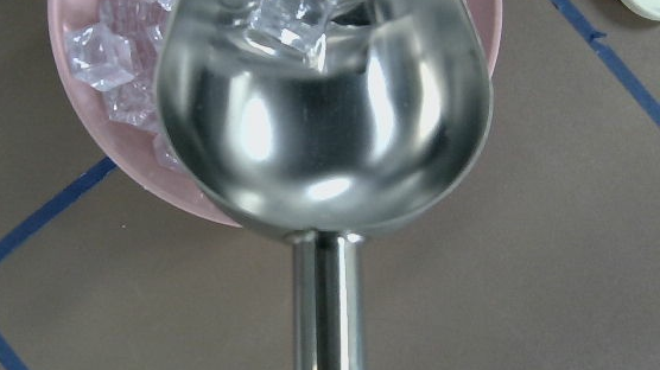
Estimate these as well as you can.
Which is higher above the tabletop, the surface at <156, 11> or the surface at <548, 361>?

The surface at <156, 11>.

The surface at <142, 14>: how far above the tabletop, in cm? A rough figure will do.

6 cm.

